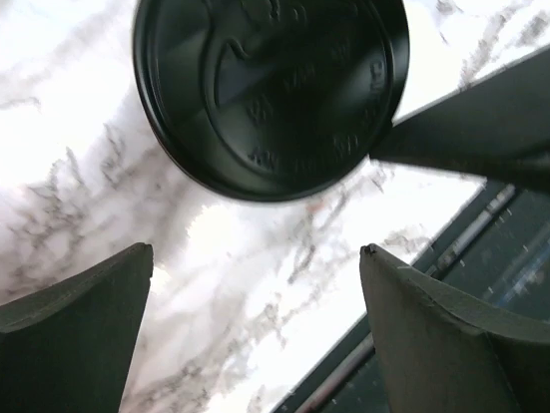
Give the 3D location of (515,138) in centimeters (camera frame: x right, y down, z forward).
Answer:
(5.4, -1.5, 8.8)

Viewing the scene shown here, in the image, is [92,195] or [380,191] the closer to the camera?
[92,195]

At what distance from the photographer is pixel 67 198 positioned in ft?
0.705

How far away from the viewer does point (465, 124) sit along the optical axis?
10.4 cm

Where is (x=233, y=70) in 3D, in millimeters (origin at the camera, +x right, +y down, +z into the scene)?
(-12, -39, 111)

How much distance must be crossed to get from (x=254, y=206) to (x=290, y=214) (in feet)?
0.086

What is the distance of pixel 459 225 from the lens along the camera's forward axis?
0.307 metres

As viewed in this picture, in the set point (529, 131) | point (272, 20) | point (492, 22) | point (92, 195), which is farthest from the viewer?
point (492, 22)

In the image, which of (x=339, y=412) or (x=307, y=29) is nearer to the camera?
(x=307, y=29)

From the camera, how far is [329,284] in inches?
11.05

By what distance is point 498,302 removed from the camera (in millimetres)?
334

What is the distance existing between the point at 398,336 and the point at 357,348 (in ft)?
0.717

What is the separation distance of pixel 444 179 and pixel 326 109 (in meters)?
0.199

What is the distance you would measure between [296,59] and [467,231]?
25.6 centimetres

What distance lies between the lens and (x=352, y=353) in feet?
1.009

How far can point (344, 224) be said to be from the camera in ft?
0.893

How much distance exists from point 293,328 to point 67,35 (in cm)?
22.8

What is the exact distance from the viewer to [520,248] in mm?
330

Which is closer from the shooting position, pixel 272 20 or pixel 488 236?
pixel 272 20

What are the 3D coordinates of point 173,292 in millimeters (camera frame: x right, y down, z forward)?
(-64, 55, 247)

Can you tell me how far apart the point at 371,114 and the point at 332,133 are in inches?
0.56

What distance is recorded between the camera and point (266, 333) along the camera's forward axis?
0.275 meters

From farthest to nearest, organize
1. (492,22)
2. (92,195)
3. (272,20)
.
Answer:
(492,22) → (92,195) → (272,20)
